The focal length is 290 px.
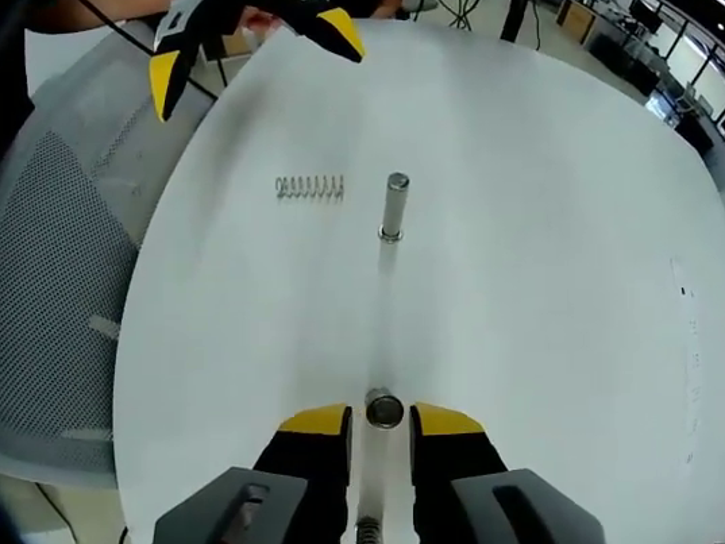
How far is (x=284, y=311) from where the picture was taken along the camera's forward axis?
178mm

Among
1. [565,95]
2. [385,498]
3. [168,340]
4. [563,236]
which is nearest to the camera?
[385,498]

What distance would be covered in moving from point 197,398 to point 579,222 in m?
0.341

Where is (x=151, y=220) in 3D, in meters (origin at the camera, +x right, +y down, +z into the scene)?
(-0.194, -0.049, 0.208)

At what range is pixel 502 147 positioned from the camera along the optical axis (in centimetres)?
23.5

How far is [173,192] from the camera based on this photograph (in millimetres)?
219

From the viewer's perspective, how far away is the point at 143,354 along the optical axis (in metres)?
0.164

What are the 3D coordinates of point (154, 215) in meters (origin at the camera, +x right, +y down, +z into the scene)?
(-0.193, -0.054, 0.210)

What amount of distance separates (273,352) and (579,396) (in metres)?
0.220

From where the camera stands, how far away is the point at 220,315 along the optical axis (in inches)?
6.94

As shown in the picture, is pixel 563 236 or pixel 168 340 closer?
pixel 168 340

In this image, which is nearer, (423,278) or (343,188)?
(423,278)

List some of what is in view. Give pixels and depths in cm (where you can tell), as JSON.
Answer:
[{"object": "loose spring", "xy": [308, 185], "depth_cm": 21.4}, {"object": "grey mesh chair", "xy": [49, 303]}, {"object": "bare metal pin", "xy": [394, 208], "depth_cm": 16.3}]

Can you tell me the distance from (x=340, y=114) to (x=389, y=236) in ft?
0.482

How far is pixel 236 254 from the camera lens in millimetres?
193

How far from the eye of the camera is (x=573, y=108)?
0.284 meters

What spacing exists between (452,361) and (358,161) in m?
0.168

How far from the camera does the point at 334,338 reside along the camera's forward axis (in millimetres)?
171
